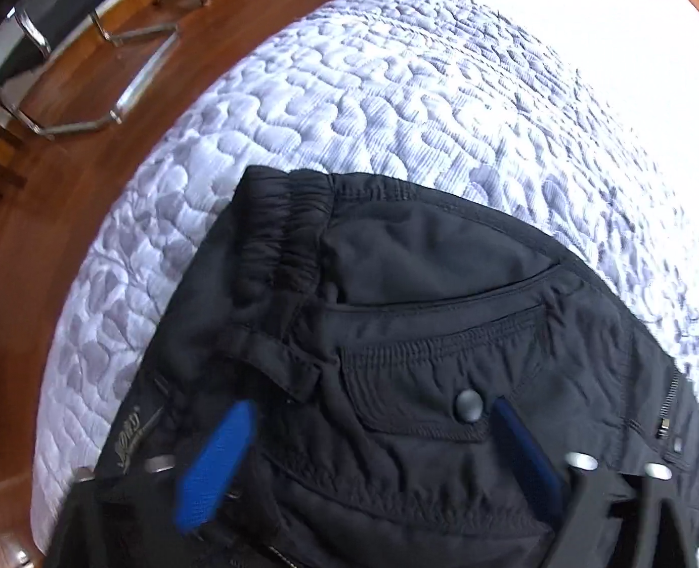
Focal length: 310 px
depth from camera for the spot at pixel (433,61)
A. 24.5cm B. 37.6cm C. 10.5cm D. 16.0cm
A.
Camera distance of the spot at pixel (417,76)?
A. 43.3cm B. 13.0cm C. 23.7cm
C.
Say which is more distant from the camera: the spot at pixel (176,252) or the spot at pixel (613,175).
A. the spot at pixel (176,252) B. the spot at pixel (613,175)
B.
